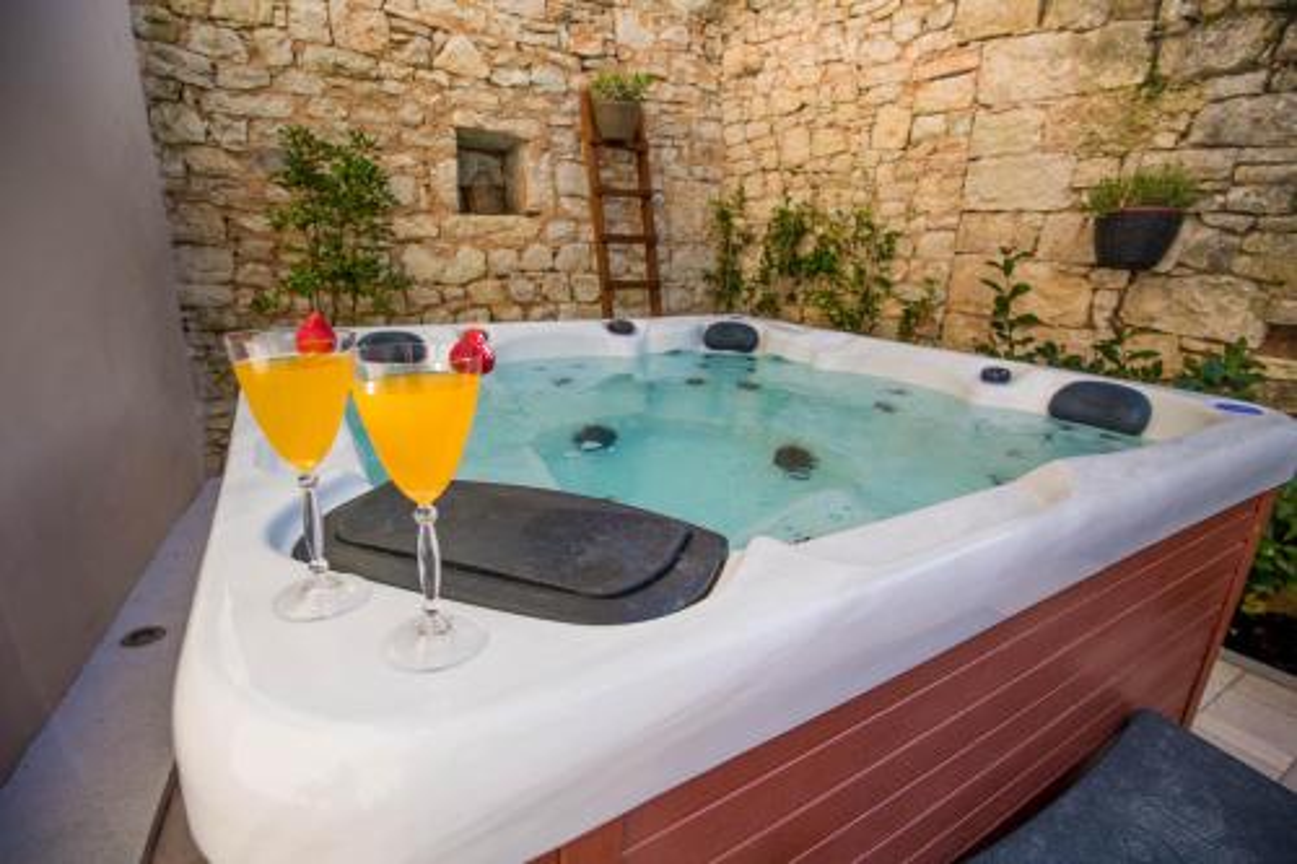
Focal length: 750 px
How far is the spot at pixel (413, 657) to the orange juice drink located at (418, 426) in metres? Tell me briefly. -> It's about 0.153 m.
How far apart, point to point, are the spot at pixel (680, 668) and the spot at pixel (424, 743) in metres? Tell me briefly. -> I'd say 0.168 m.
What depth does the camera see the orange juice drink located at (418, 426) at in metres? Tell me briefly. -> 0.496 m from the camera.
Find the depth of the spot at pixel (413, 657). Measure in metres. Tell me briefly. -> Approximately 0.494 m.
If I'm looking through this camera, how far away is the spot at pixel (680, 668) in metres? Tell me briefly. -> Looks like 0.503 m.
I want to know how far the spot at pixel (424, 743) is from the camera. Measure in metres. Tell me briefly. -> It's about 0.443 m away.
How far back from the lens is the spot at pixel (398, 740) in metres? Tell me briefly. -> It's 0.442 m away.
